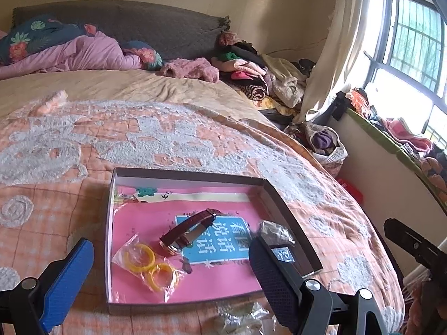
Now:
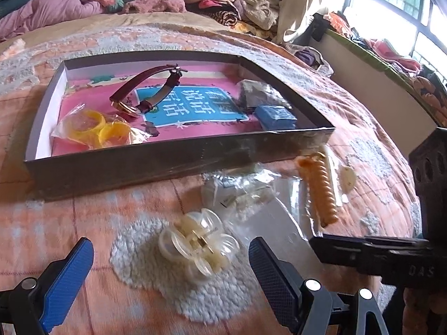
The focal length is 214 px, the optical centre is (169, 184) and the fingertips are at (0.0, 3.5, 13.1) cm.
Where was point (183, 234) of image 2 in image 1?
out of view
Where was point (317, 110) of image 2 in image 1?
[313, 251]
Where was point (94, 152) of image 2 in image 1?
[152, 305]
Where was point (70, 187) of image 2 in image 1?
[129, 310]
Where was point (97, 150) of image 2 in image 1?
[154, 304]
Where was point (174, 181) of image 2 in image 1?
[198, 312]
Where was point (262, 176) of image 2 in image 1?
[256, 314]
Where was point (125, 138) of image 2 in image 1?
[170, 277]
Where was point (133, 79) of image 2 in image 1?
[179, 226]
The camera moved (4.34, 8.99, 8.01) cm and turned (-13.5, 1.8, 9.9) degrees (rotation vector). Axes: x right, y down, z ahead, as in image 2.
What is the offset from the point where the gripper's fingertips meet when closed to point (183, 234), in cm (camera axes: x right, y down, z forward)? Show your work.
In image 1: out of view, so can't triangulate
Depth by eye: about 12.1 cm
Right of the camera = (x - centre x) * depth / focal length = (183 - 169) * 12.1 / 214 = 0.8 cm
Down from the camera = (y - centre y) * depth / focal length = (234 - 184) * 12.1 / 214 = 2.8 cm
From the fingertips = (right, down, depth) - fingertips = (0.8, 2.8, 12.1) - (0.0, 3.5, 13.1) = (0.8, -0.7, -1.0) cm
Between the fingers? yes
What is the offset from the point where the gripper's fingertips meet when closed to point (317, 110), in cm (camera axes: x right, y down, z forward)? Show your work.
In image 1: (313, 251)
Lens distortion: too large to triangulate
Depth by eye: about 20.6 cm
Right of the camera: about 18.2 cm
Down from the camera: about -9.2 cm
From the fingertips = (right, down, depth) - fingertips = (18.2, -9.2, 20.6) - (0.0, 3.5, 13.1) = (18.2, -12.7, 7.5) cm
Between the fingers? no
